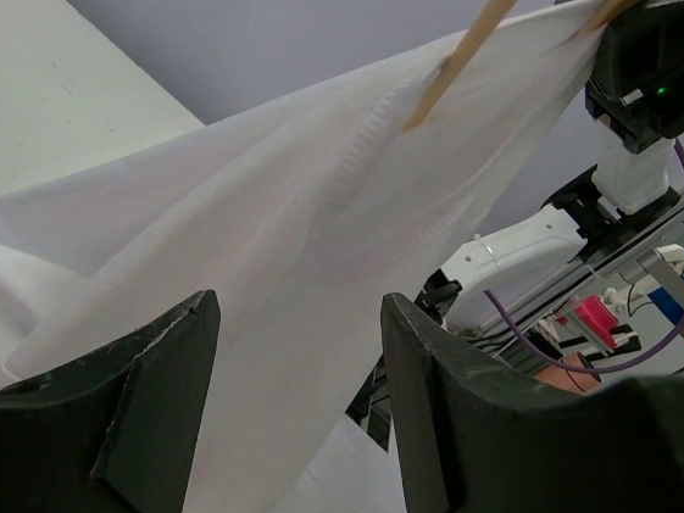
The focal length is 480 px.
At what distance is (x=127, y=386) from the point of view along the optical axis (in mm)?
81

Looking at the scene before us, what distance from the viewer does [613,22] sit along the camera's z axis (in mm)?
203

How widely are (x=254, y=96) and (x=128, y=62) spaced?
0.194 meters

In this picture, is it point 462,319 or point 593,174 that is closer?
point 593,174

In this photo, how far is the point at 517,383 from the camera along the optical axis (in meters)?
0.079

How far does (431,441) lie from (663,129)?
401mm

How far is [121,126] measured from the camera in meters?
0.566

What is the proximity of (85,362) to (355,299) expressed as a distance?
0.519 feet

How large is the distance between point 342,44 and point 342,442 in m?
0.563

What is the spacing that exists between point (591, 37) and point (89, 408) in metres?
0.230

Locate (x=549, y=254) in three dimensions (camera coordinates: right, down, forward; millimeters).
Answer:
(243, -3, 574)

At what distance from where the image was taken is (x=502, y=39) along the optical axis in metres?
0.203

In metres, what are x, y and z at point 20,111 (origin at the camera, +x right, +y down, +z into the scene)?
(-0.323, -0.146, 0.456)

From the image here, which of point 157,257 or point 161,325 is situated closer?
point 161,325

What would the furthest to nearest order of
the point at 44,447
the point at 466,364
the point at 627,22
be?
the point at 627,22
the point at 466,364
the point at 44,447

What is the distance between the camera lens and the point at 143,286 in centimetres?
21.2

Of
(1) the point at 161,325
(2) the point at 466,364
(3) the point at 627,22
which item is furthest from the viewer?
(3) the point at 627,22

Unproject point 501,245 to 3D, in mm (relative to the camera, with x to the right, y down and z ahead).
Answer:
(183, -13, 559)

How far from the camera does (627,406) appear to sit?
0.037 m

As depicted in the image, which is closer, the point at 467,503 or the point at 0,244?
the point at 467,503

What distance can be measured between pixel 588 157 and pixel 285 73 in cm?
47.5

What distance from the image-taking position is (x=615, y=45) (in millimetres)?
215

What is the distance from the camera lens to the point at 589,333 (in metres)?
1.438
